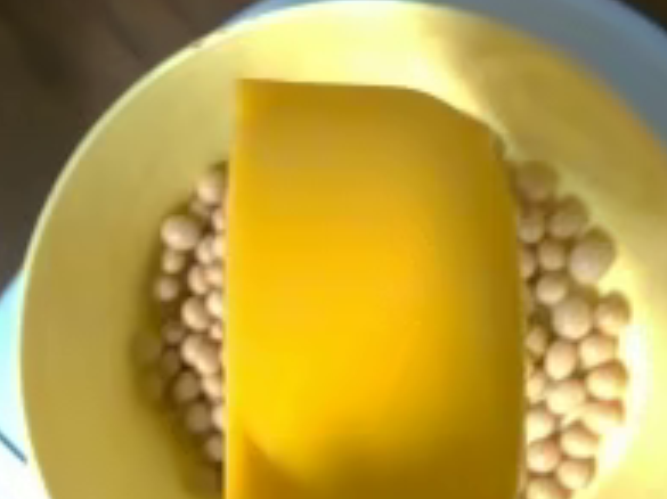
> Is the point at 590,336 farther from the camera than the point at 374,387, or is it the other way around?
The point at 590,336
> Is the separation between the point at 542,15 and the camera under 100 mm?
Nope
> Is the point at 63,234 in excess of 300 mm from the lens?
Nope
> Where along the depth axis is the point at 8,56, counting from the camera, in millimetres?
Approximately 282 mm
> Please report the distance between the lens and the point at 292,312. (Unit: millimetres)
Approximately 116 mm
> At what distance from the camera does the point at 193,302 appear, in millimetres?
Approximately 221 mm
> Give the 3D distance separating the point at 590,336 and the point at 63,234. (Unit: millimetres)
Approximately 99 mm
